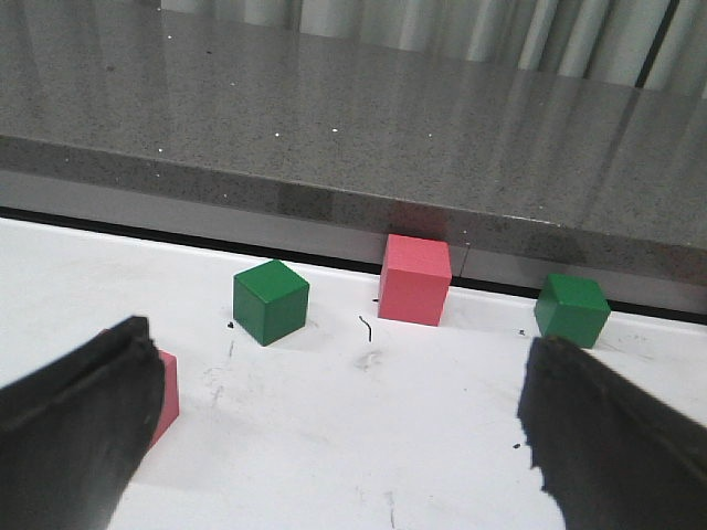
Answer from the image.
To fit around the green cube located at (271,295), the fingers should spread 7 centimeters.
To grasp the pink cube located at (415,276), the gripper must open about 6 centimeters.
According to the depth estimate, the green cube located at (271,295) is 45 centimeters from the camera.
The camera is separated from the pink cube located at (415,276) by 49 centimeters.
